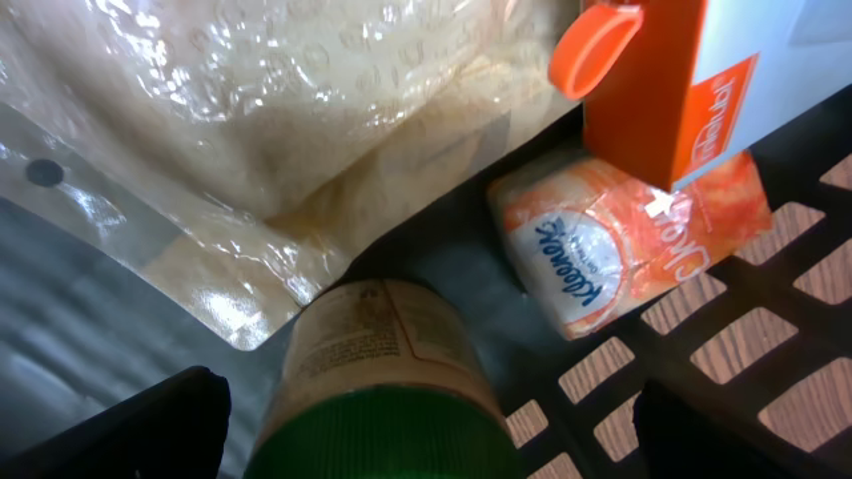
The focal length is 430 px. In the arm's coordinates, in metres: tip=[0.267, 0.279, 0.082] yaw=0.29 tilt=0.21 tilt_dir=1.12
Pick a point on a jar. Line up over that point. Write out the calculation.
Jar: pixel (380, 353)
Going straight down, the gripper lands at: (423, 393)
Offset right in the image ≈ -0.009 m
Offset up in the image ≈ 0.007 m
Image right, in the arm's axes = (cos(yaw), sin(yaw)) = (cos(0.29), sin(0.29)) = (0.958, 0.286)
Image up, in the arm's axes = (-sin(yaw), cos(yaw)) = (-0.286, 0.958)
Move = offset right · image right + offset up · image up = -0.009 · (0.958, 0.286) + 0.007 · (-0.286, 0.958) = (-0.011, 0.004) m
Target = tip + move = (0.267, 0.279) + (-0.011, 0.004) = (0.256, 0.283) m
Distance to move = √((-0.011)² + 0.004²) = 0.012 m
Lined up already (within 0.02 m)? 0.012 < 0.02, so yes
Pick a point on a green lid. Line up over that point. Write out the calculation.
Green lid: pixel (386, 446)
Going straight down, the gripper lands at: (423, 393)
Offset right in the image ≈ -0.010 m
Offset up in the image ≈ 0.006 m, ignoring height (the point only appears below the landing spot because of the viewpoint)
Image right, in the arm's axes = (cos(yaw), sin(yaw)) = (cos(0.29), sin(0.29)) = (0.958, 0.286)
Image up, in the arm's axes = (-sin(yaw), cos(yaw)) = (-0.286, 0.958)
Move = offset right · image right + offset up · image up = -0.010 · (0.958, 0.286) + 0.006 · (-0.286, 0.958) = (-0.011, 0.003) m
Target = tip + move = (0.267, 0.279) + (-0.011, 0.003) = (0.256, 0.282) m
Distance to move = √((-0.011)² + 0.003²) = 0.011 m
Lined up already (within 0.02 m)? 0.011 < 0.02, so yes
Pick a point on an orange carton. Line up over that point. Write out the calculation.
Orange carton: pixel (666, 80)
Going straight down, the gripper lands at: (423, 393)
Offset right in the image ≈ 0.047 m
Offset up in the image ≈ 0.066 m
Image right, in the arm's axes = (cos(yaw), sin(yaw)) = (cos(0.29), sin(0.29)) = (0.958, 0.286)
Image up, in the arm's axes = (-sin(yaw), cos(yaw)) = (-0.286, 0.958)
Move = offset right · image right + offset up · image up = 0.047 · (0.958, 0.286) + 0.066 · (-0.286, 0.958) = (0.026, 0.077) m
Target = tip + move = (0.267, 0.279) + (0.026, 0.077) = (0.293, 0.356) m
Distance to move = √(0.026² + 0.077²) = 0.081 m
Lined up already (within 0.02 m)? 0.081 ≥ 0.02, so no
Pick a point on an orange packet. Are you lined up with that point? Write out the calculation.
Orange packet: pixel (619, 246)
Going straight down, the gripper lands at: (423, 393)
Offset right in the image ≈ 0.059 m
Offset up in the image ≈ 0.023 m
Image right, in the arm's axes = (cos(yaw), sin(yaw)) = (cos(0.29), sin(0.29)) = (0.958, 0.286)
Image up, in the arm's axes = (-sin(yaw), cos(yaw)) = (-0.286, 0.958)
Move = offset right · image right + offset up · image up = 0.059 · (0.958, 0.286) + 0.023 · (-0.286, 0.958) = (0.050, 0.039) m
Target = tip + move = (0.267, 0.279) + (0.050, 0.039) = (0.317, 0.318) m
Distance to move = √(0.050² + 0.039²) = 0.063 m
Lined up (within 0.02 m)? 0.063 ≥ 0.02, so no
